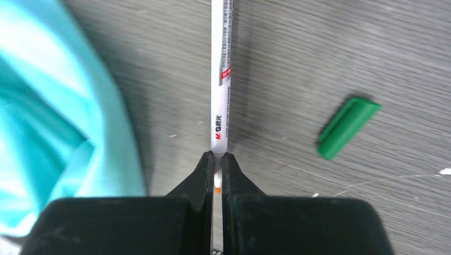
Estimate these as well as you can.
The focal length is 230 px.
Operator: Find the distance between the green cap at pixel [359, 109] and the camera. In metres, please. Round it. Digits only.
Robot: 0.12
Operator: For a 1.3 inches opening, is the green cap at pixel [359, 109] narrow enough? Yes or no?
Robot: yes
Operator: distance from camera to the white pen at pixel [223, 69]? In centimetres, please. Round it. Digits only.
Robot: 11
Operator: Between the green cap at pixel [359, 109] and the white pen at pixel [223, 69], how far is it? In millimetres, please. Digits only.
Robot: 77
